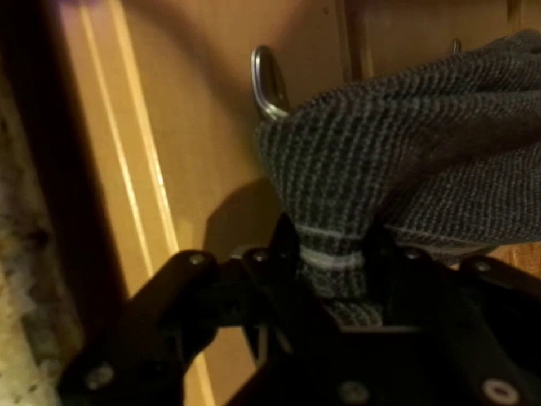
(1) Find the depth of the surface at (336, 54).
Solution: 23.4 cm
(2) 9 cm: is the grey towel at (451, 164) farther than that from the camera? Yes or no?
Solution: Yes
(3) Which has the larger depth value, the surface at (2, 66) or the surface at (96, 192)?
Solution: The surface at (96, 192)
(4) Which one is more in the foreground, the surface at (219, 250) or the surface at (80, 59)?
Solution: The surface at (80, 59)
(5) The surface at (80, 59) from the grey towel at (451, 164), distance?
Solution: 15.4 cm
